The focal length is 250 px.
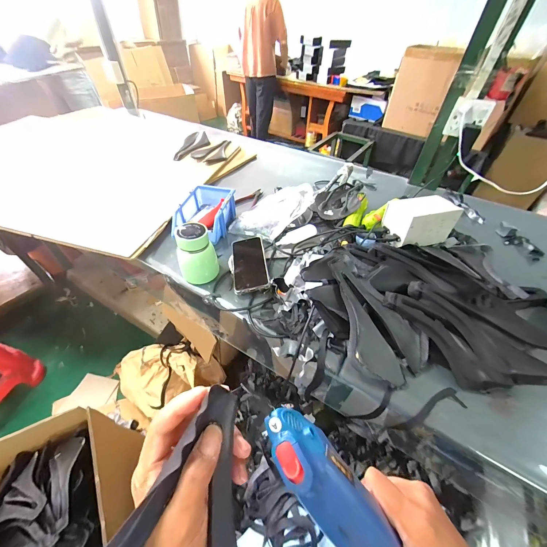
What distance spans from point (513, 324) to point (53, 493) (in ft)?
3.22

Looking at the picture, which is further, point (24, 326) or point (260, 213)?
point (24, 326)

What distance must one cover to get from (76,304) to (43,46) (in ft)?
4.78

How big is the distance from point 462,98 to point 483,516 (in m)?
1.25

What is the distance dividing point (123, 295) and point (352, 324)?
141.1cm

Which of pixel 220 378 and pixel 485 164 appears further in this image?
pixel 485 164

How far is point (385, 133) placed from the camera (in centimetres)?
222.3

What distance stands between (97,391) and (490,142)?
124.23 inches

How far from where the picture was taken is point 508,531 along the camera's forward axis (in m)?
0.76

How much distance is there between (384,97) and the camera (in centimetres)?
226.4

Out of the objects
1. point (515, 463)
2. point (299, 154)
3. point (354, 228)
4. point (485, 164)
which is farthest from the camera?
point (485, 164)

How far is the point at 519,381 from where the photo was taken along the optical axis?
40.2 cm

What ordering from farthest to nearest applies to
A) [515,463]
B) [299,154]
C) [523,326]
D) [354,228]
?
[299,154] → [354,228] → [523,326] → [515,463]

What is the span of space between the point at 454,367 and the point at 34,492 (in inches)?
32.96

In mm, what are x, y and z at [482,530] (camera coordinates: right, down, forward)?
(651, 801, 788)

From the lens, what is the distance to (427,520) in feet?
0.62

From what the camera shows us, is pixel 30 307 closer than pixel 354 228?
No

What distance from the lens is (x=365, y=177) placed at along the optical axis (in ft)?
3.08

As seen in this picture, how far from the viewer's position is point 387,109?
2256 millimetres

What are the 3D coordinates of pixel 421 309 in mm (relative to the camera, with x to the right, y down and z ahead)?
(270, 65, 460)

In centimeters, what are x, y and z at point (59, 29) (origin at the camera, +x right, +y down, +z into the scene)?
(-139.8, -159.6, 165.2)

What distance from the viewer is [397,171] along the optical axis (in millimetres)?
2499

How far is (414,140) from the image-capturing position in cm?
211.1
